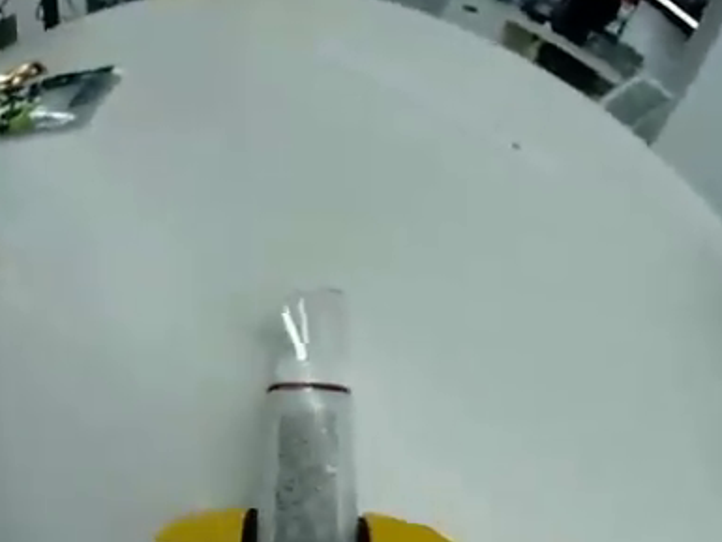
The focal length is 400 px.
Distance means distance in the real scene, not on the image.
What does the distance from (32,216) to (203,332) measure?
13.3cm

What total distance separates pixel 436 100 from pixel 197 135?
0.241 metres

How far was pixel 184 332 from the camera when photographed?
14.6cm

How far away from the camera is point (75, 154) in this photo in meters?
0.204

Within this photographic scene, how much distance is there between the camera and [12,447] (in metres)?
0.093

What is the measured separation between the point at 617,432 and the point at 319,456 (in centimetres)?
17.4

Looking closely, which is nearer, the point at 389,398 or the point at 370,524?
the point at 370,524

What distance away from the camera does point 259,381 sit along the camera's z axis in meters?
0.142

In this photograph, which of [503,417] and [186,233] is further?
[186,233]

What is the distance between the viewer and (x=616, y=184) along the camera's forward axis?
0.400m

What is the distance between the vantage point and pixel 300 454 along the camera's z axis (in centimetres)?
10.1

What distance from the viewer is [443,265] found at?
0.691 feet

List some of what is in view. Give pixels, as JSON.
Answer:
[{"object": "clear bottle", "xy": [306, 492]}]

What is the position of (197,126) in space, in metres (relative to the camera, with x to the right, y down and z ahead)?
(-0.108, -0.104, 0.246)

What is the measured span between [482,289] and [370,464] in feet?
0.375

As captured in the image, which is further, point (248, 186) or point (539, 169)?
point (539, 169)

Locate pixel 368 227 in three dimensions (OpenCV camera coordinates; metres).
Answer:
(0.004, -0.023, 0.214)

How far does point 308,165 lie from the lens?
0.784 ft
